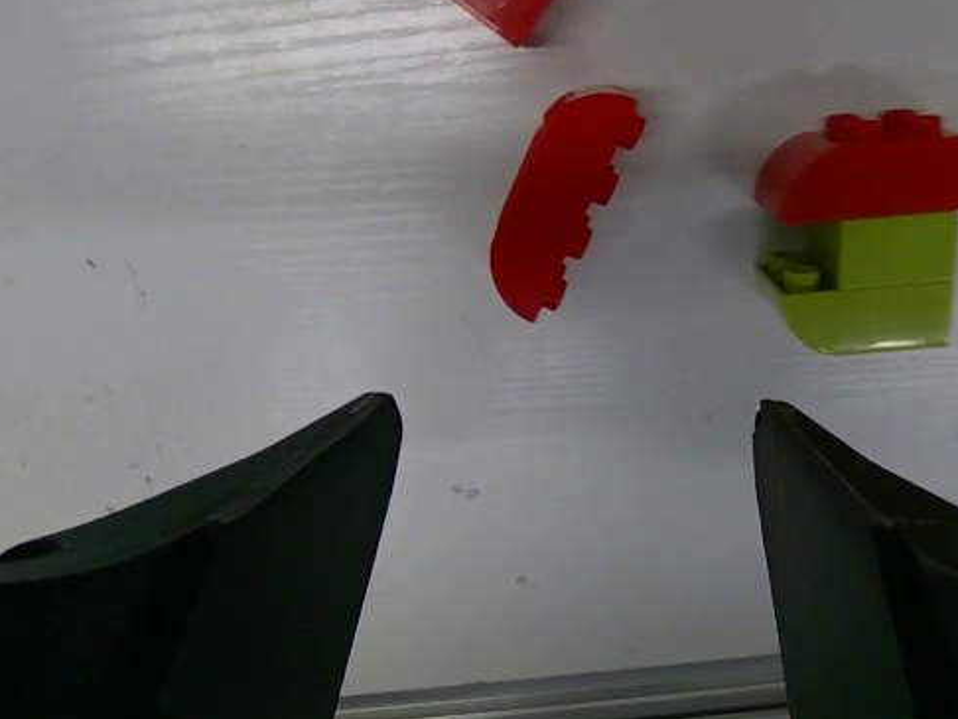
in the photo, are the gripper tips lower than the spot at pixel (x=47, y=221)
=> yep
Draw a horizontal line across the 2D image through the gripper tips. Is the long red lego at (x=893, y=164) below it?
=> nope
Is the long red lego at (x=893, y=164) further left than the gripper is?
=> nope
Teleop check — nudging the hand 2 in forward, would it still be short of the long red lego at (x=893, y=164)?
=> yep
